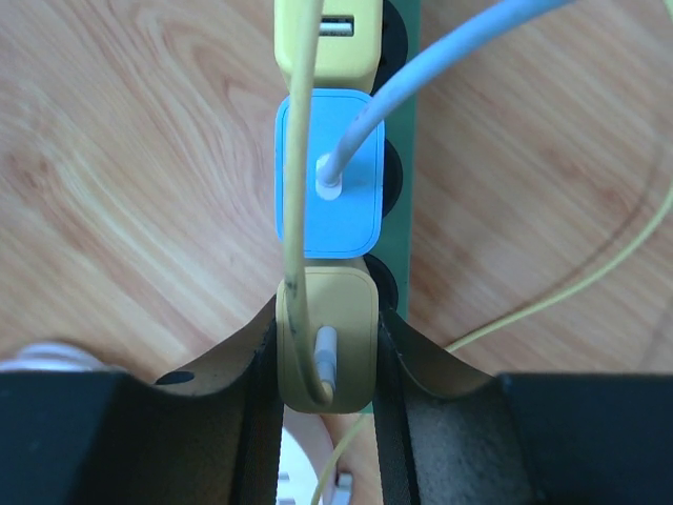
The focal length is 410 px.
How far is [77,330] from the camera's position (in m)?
0.219

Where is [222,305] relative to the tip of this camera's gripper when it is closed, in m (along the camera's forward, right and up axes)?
(0.051, -0.053, -0.007)

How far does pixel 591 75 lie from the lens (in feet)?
0.505

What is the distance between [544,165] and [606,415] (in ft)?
0.501

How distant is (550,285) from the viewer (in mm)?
169

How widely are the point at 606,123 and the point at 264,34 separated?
0.144m

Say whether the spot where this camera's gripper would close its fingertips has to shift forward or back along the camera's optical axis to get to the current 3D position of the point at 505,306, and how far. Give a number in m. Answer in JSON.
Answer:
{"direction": "forward", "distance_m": 0.025}

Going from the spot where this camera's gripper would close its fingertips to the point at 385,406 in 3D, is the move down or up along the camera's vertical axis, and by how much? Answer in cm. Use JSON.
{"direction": "down", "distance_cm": 2.0}

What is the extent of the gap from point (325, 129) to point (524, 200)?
0.105 metres

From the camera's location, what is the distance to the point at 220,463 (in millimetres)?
62

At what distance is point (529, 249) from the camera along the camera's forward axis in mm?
169

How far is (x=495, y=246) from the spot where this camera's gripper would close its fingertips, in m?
0.077

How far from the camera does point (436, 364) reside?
3.29 inches

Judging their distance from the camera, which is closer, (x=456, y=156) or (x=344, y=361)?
(x=344, y=361)

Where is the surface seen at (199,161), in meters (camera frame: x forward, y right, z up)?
(0.190, -0.062, 0.042)

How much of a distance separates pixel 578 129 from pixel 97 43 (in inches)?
8.50

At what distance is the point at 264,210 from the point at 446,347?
103 millimetres

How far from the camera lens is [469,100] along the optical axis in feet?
0.537

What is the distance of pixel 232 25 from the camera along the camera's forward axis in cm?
17.7

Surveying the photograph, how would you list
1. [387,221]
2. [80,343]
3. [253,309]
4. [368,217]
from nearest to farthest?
1. [368,217]
2. [387,221]
3. [253,309]
4. [80,343]

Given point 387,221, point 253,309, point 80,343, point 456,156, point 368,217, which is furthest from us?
point 80,343

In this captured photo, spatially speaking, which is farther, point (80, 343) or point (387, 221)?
point (80, 343)

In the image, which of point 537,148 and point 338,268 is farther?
point 537,148

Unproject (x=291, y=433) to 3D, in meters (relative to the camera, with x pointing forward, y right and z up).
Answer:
(0.173, -0.017, -0.078)

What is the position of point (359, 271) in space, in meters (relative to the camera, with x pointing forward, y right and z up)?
(0.107, 0.007, -0.006)

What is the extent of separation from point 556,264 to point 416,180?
6.7 cm

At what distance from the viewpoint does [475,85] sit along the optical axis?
0.533 feet
